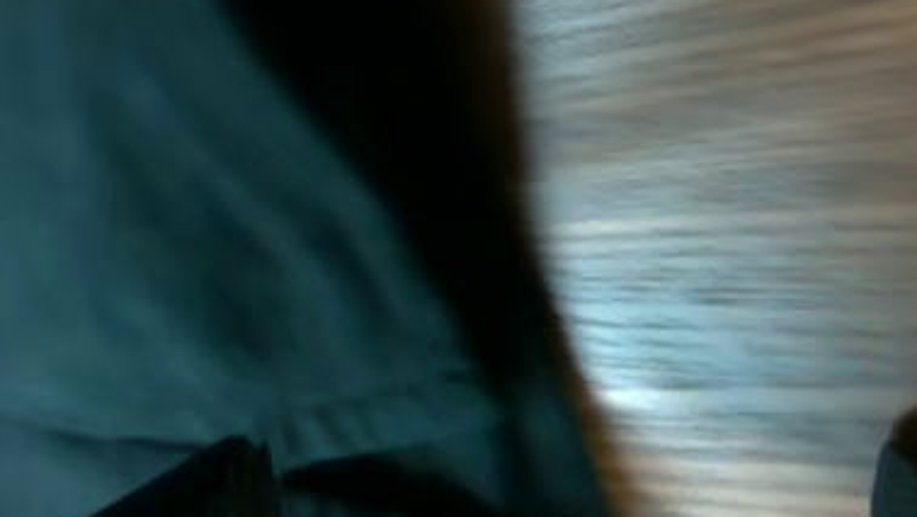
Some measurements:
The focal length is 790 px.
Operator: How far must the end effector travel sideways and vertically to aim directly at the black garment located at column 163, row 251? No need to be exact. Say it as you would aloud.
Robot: Left seven centimetres, up one centimetre
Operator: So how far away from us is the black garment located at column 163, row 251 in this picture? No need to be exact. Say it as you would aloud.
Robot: Thirteen centimetres
